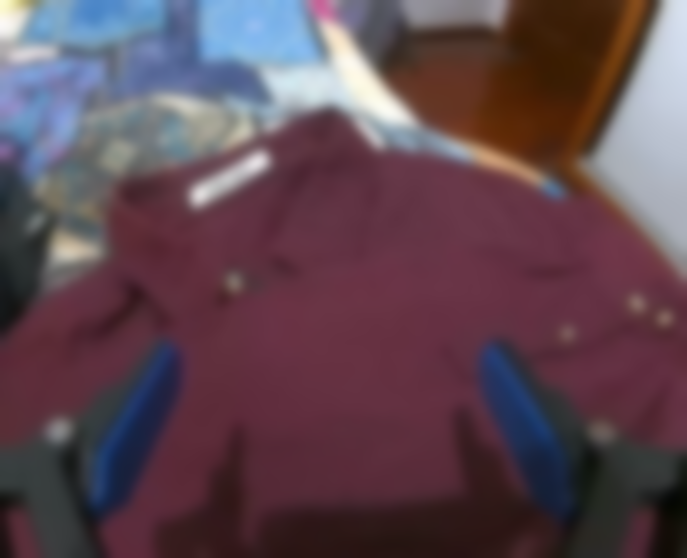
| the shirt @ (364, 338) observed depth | 21 centimeters |
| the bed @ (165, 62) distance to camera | 48 centimeters |
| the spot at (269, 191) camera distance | 28 centimeters |
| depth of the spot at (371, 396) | 19 centimeters |
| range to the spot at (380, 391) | 19 centimeters |
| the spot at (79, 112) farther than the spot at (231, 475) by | 17 centimeters |
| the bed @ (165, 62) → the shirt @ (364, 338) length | 49 centimeters |
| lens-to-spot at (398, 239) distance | 26 centimeters |
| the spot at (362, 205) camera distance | 27 centimeters |
